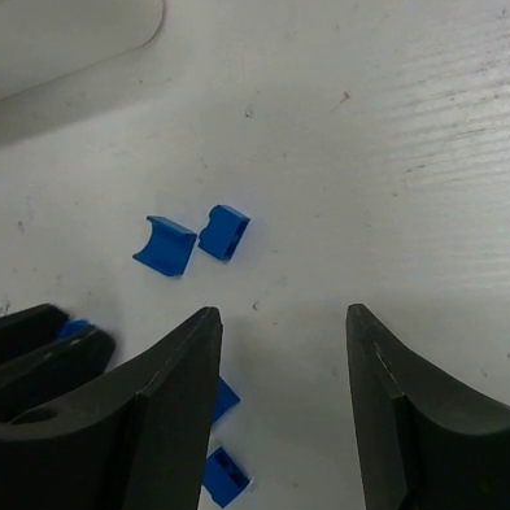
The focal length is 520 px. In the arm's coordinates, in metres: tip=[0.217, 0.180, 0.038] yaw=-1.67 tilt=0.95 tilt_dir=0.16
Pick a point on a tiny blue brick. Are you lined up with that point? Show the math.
Tiny blue brick: at (225, 230)
Going straight down, the gripper lands at: (303, 311)
Offset right in the picture ≈ -0.024 m
Offset up in the picture ≈ 0.027 m
Picture right, in the arm's axes = (cos(yaw), sin(yaw)) = (cos(-1.67), sin(-1.67)) = (-0.099, -0.995)
Picture up, in the arm's axes = (-sin(yaw), cos(yaw)) = (0.995, -0.099)
Move = offset right × picture right + offset up × picture up = -0.024 × (-0.099, -0.995) + 0.027 × (0.995, -0.099) = (0.029, 0.021) m
Target = tip + move = (0.217, 0.180) + (0.029, 0.021) = (0.246, 0.201) m
Length of the move = √(0.029² + 0.021²) = 0.036 m
Lined up (within 0.02 m)? 0.036 ≥ 0.02, so no
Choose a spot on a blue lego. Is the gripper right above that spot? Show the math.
Blue lego: at (166, 252)
Going straight down, the gripper lands at: (303, 311)
Offset right in the picture ≈ -0.047 m
Offset up in the picture ≈ 0.019 m
Picture right, in the arm's axes = (cos(yaw), sin(yaw)) = (cos(-1.67), sin(-1.67)) = (-0.099, -0.995)
Picture up, in the arm's axes = (-sin(yaw), cos(yaw)) = (0.995, -0.099)
Move = offset right × picture right + offset up × picture up = -0.047 × (-0.099, -0.995) + 0.019 × (0.995, -0.099) = (0.024, 0.045) m
Target = tip + move = (0.217, 0.180) + (0.024, 0.045) = (0.241, 0.225) m
Length of the move = √(0.024² + 0.045²) = 0.051 m
Lined up (within 0.02 m)? 0.051 ≥ 0.02, so no
